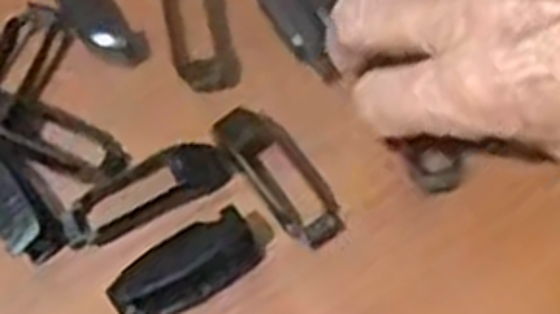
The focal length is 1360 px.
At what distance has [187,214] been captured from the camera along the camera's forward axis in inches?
17.68

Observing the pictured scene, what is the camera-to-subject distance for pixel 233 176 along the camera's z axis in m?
0.45

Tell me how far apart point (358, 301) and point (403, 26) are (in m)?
0.09

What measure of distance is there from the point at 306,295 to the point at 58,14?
0.14 metres

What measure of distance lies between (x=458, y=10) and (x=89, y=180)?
0.14 metres

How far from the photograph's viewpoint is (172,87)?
0.47 metres

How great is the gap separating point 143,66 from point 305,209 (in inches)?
3.17

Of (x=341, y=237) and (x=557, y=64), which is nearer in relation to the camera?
(x=557, y=64)

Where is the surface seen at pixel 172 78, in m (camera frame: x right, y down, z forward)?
(-0.038, -0.028, 0.475)

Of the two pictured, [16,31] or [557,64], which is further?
[16,31]

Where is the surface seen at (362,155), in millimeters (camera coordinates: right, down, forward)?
(28, -1, 453)

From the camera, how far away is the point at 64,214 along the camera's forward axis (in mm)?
454

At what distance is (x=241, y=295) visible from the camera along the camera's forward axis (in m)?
0.44

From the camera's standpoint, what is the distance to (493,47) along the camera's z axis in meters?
0.38

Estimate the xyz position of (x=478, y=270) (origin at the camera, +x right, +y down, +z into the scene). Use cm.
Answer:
(6.3, 3.6, 43.1)

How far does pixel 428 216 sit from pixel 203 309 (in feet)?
0.26

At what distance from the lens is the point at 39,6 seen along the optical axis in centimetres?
48.8

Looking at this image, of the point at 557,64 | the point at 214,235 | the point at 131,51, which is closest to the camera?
the point at 557,64

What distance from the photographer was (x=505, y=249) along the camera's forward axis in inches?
16.98

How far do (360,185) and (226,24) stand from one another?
0.261 ft

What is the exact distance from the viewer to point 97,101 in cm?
47.3

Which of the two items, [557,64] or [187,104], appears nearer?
[557,64]

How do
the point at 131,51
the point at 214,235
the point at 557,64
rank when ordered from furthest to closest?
the point at 131,51, the point at 214,235, the point at 557,64
